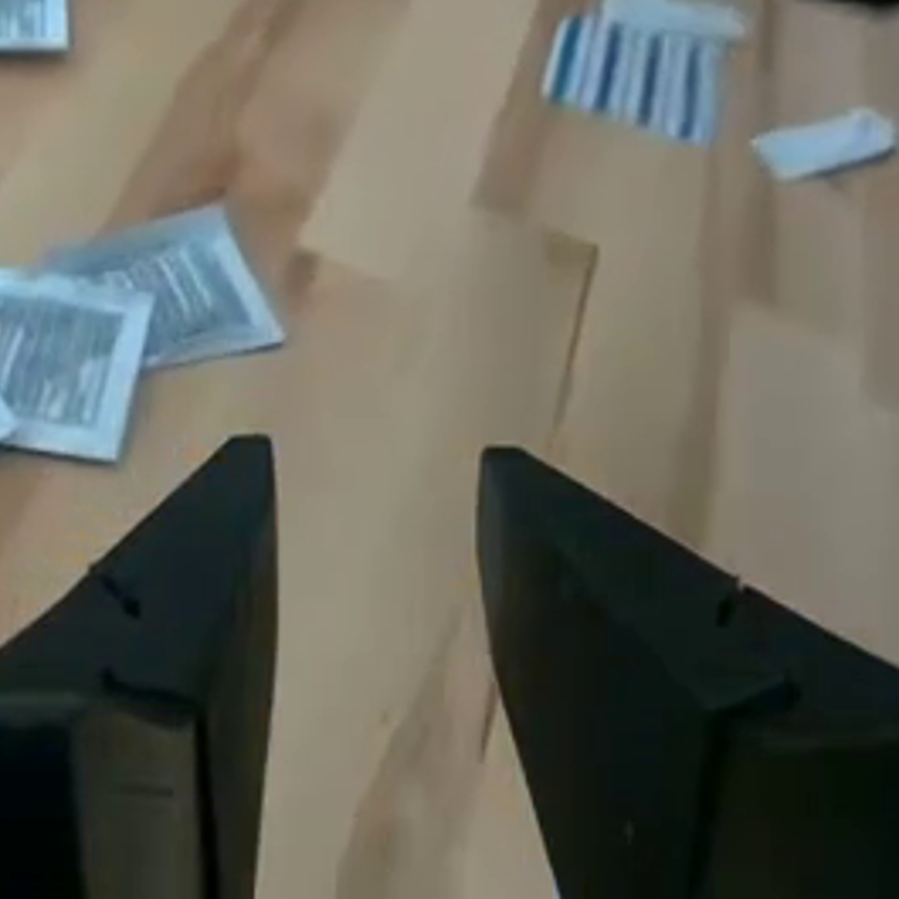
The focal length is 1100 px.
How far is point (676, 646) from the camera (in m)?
0.067
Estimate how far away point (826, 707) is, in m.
0.059
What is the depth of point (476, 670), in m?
0.252
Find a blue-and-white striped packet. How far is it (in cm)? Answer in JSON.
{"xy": [632, 72], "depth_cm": 40.6}
